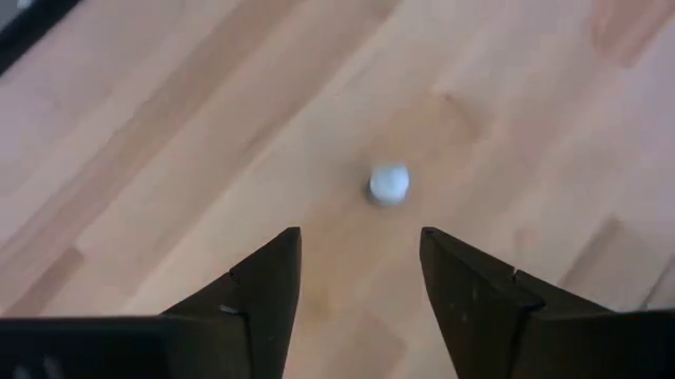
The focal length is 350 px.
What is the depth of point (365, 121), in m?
0.202
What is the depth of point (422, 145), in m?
0.202
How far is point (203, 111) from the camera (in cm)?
19.8
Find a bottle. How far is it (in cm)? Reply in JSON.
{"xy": [389, 184], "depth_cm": 15.8}
